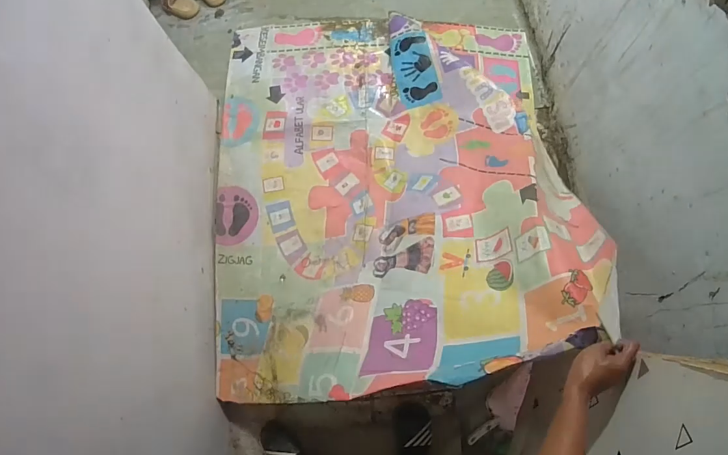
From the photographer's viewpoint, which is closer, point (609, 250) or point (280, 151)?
point (609, 250)

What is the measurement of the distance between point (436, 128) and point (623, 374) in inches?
39.57

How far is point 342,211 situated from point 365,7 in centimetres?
91.6

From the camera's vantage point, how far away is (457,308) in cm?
91.2

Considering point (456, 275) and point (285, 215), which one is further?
point (285, 215)

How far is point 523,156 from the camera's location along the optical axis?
1.065 meters

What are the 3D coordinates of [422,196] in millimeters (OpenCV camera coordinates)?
(173, -89, 1182)

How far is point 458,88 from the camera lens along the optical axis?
51.49 inches

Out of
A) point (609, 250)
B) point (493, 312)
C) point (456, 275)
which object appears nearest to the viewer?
point (609, 250)

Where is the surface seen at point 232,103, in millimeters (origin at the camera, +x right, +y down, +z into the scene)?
(-501, -464, 1419)

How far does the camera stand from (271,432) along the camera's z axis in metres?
1.128

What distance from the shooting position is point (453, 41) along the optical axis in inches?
56.09

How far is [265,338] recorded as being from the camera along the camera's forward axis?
1.187 metres

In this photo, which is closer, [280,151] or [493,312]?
[493,312]

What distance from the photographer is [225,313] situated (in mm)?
1262

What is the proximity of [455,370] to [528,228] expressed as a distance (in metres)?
0.377

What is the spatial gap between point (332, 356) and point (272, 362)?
0.717ft

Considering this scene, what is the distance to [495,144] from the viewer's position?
1175 mm

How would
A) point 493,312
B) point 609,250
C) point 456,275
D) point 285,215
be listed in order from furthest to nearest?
1. point 285,215
2. point 456,275
3. point 493,312
4. point 609,250

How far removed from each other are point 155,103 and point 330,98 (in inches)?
25.66

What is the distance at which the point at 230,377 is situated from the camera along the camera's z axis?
1172 mm

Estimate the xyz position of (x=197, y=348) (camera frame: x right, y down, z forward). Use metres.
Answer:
(-0.486, 0.370, 1.090)

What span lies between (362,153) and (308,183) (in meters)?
0.212
